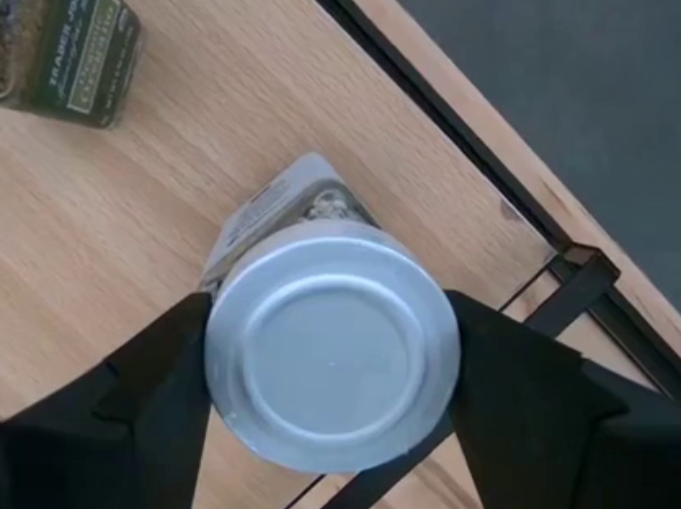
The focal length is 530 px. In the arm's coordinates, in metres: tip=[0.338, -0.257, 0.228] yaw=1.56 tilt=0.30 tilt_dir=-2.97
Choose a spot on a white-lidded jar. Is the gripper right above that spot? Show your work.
White-lidded jar: at (329, 348)
Spot straight below the gripper: (324, 320)
Gap right in the image: about 0.000 m
Gap up in the image: about 0.000 m
Image right, in the arm's axes = (cos(yaw), sin(yaw)) = (cos(1.56), sin(1.56)) = (0.011, 1.000)
Image up, in the arm's axes = (-sin(yaw), cos(yaw)) = (-1.000, 0.011)
Move = gap right * image right + gap up * image up = 0.000 * (0.011, 1.000) + 0.000 * (-1.000, 0.011) = (0.000, 0.000) m
Target = tip + move = (0.338, -0.257) + (0.000, 0.000) = (0.338, -0.257) m
Distance to move = sqrt(0.000^2 + 0.000^2) = 0.000 m
Lined up (within 0.02 m)? 0.000 < 0.02, so yes
